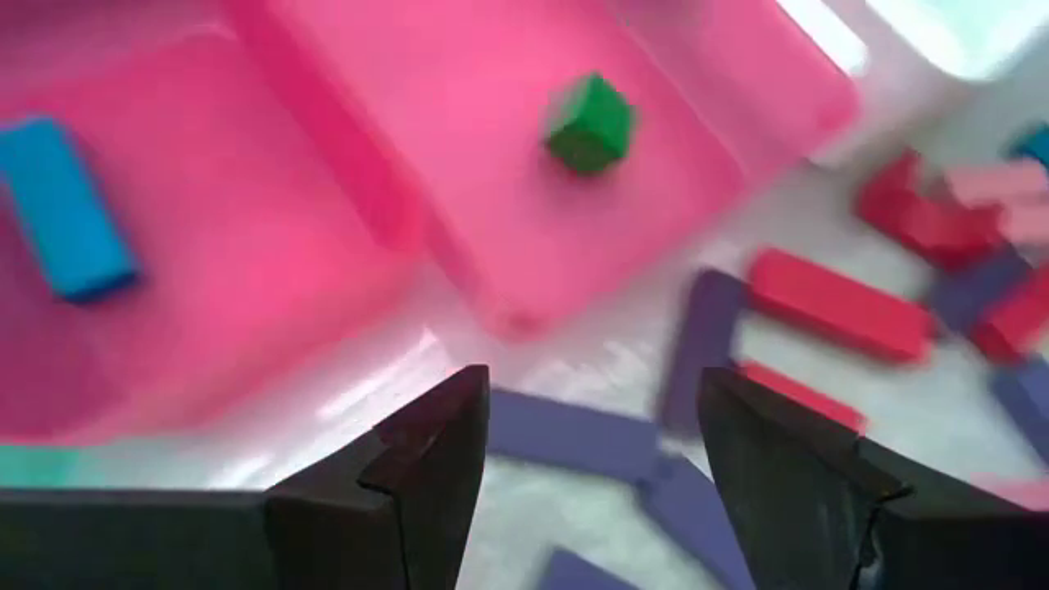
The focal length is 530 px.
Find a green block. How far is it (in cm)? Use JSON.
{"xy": [589, 122], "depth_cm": 23.7}
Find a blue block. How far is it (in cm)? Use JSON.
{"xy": [61, 207], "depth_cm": 19.7}
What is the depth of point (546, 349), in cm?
23.4
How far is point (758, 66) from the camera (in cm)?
25.2
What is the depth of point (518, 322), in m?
0.234
